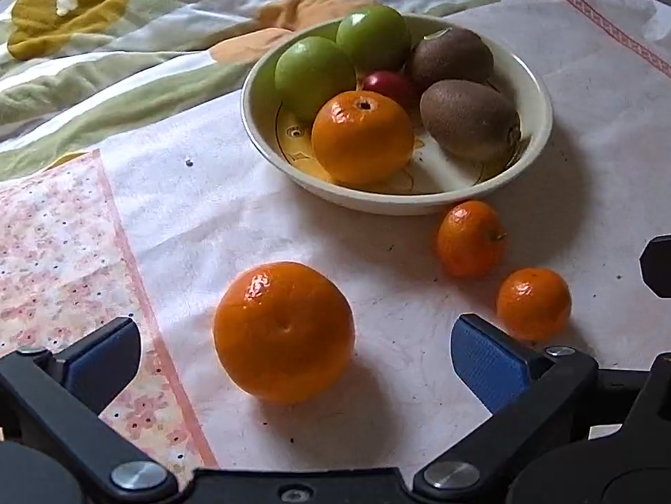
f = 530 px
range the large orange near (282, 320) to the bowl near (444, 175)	15.4 cm
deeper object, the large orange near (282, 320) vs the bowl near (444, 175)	the bowl
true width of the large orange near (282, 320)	6.1 cm
